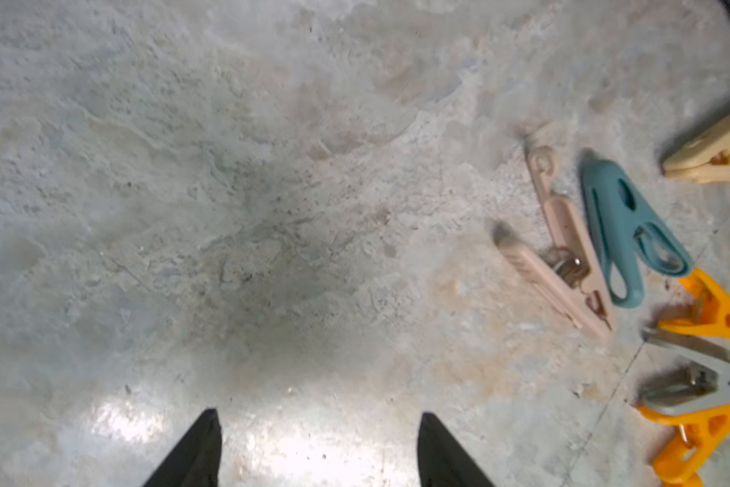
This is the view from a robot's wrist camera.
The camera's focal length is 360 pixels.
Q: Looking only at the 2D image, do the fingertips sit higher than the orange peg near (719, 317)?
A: no
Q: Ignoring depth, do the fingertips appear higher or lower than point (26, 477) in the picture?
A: higher
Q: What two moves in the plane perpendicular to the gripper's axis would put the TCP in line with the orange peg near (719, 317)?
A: right by 18.0 cm; down by 2.1 cm
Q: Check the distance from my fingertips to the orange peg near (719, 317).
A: roughly 19.1 cm
